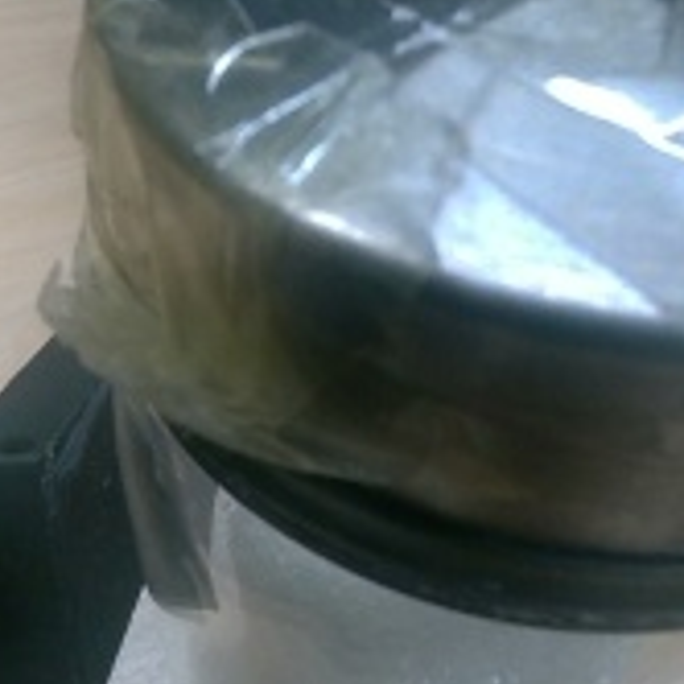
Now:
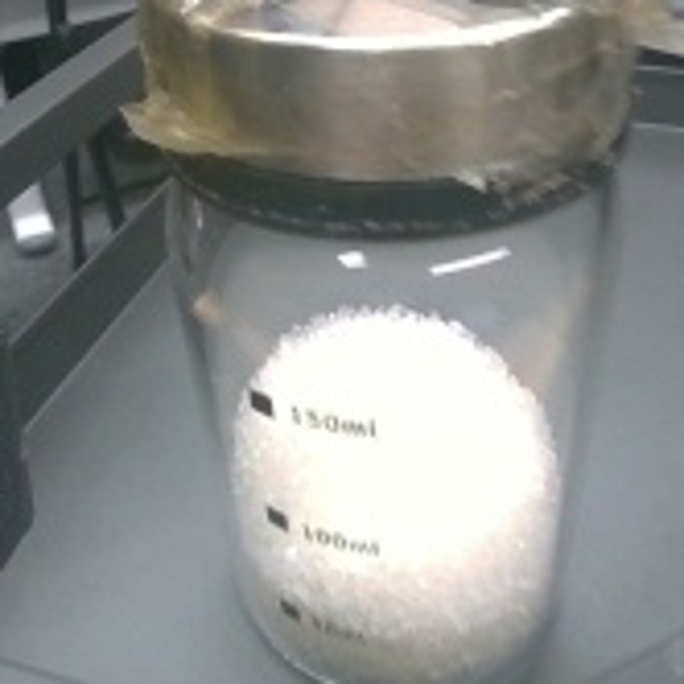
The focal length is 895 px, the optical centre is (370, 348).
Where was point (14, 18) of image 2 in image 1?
out of view
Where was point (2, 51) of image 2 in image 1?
out of view
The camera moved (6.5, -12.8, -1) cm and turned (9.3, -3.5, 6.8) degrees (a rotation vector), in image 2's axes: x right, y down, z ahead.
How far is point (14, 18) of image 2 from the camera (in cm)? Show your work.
Same point in image 1: out of view, so can't triangulate
Depth by eye ≈ 169.2 cm
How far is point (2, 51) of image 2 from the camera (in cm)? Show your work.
Same point in image 1: out of view, so can't triangulate
Depth by eye ≈ 177.8 cm
